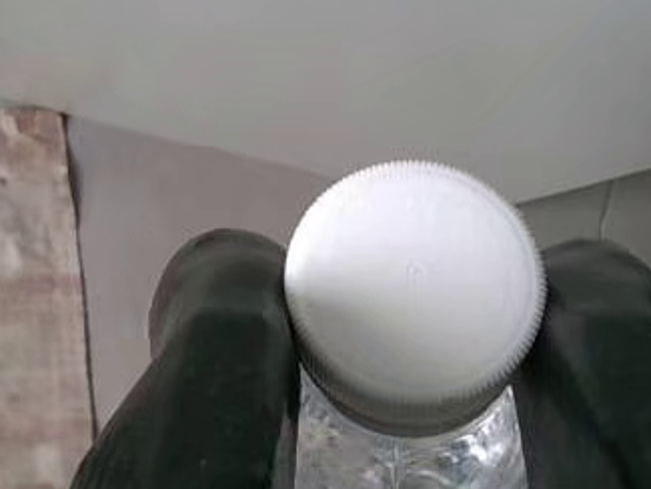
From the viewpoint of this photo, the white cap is eight centimetres away.
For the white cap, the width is three centimetres.
